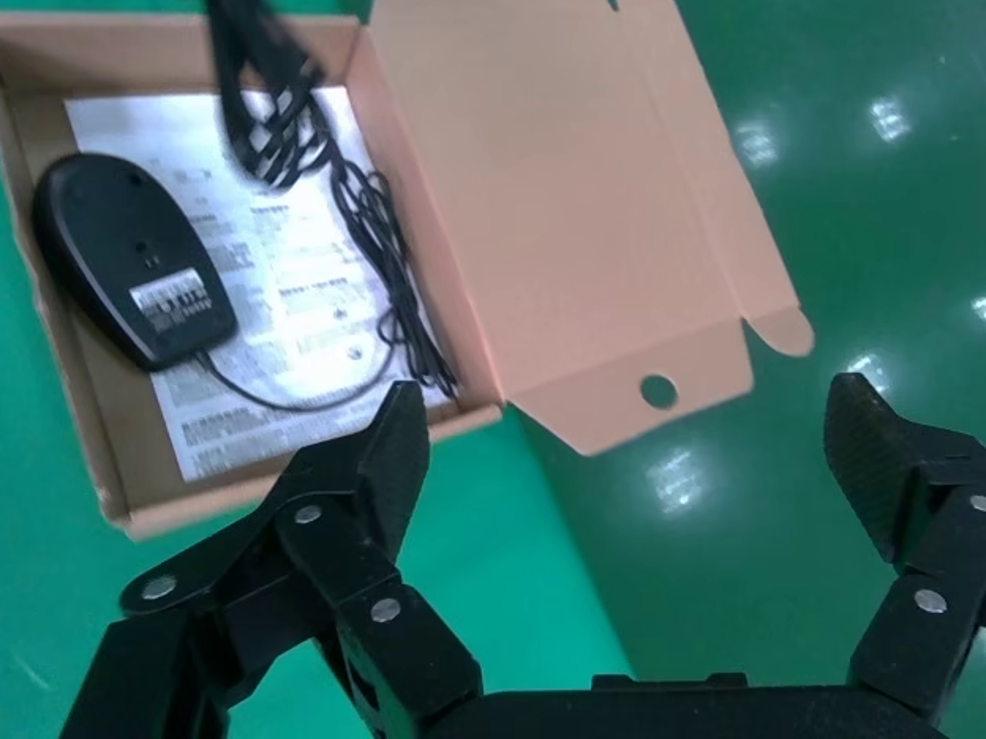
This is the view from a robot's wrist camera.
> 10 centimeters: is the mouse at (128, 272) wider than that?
No
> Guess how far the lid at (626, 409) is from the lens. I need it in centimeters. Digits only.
40.3
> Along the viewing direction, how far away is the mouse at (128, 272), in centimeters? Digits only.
32.1
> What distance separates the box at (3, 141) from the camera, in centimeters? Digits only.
31.5
